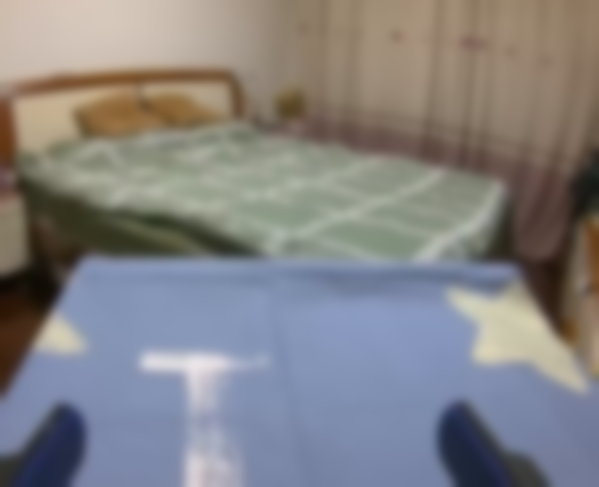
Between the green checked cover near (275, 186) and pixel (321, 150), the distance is eighty-five centimetres.
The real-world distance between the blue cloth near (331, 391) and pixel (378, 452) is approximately eight centimetres.
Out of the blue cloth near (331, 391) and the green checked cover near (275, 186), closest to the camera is the blue cloth.
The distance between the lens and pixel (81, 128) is two hundred nineteen centimetres.
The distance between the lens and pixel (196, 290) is forty-nine centimetres.
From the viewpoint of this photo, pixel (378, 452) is thirty centimetres away.
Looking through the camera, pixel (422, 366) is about forty-one centimetres away.
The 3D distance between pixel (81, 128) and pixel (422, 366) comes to two hundred thirty-six centimetres.
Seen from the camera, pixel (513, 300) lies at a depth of fifty-five centimetres.
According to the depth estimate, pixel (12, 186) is one hundred eighty centimetres from the camera.
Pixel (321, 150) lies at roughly two hundred forty-eight centimetres from the camera.
